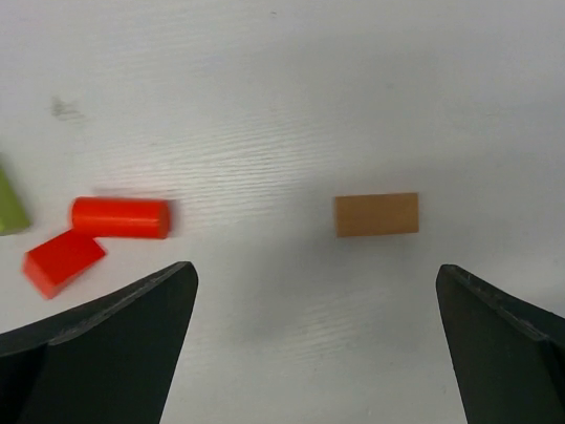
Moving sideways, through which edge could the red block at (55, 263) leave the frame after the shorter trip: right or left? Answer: Left.
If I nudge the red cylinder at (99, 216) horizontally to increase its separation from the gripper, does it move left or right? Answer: Left.
